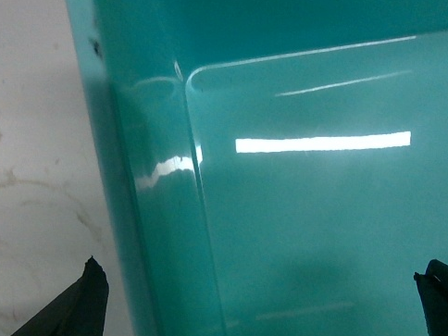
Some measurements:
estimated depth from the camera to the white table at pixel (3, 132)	15.7 centimeters
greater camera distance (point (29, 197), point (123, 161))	point (29, 197)
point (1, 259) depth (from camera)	15.1 centimeters
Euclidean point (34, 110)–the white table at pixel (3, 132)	1.6 centimeters
